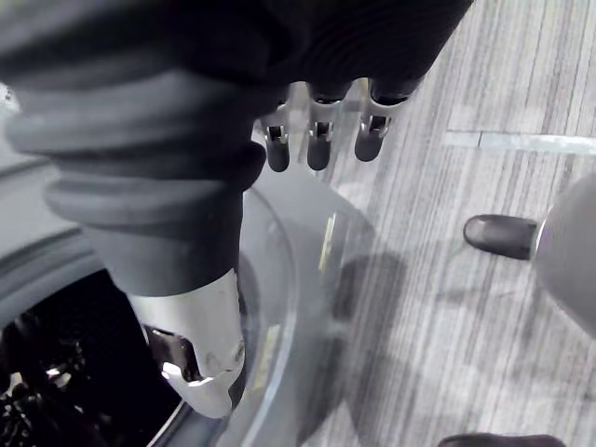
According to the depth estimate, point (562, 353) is 17 inches from the camera.
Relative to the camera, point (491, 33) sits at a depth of 22 inches.
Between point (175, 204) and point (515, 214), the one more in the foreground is point (175, 204).
